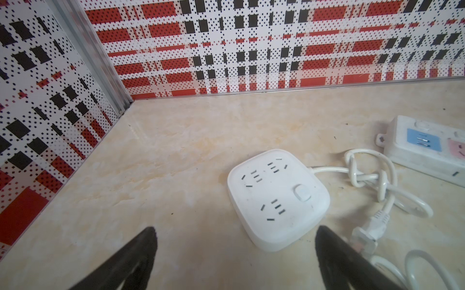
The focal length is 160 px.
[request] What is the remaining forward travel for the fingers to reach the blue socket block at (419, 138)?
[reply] 14 cm
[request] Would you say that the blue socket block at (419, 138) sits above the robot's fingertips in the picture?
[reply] yes
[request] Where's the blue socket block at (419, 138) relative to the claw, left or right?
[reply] right
